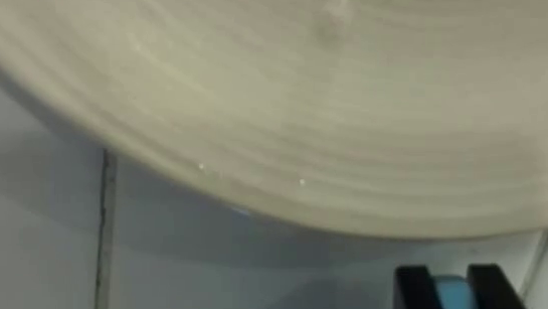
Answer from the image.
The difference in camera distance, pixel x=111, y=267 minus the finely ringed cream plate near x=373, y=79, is 1.2 in.
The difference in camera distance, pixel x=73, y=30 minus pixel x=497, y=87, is -0.8 in.
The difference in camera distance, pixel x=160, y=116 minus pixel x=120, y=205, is -1.4 in.
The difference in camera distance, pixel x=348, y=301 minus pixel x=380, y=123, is 1.6 in.
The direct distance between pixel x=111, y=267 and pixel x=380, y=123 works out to 3.0 in.
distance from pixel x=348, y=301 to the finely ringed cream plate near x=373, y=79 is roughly 2.6 in
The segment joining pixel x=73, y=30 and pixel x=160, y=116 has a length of 0.8 in.
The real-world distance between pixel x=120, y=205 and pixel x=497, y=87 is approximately 3.5 in.
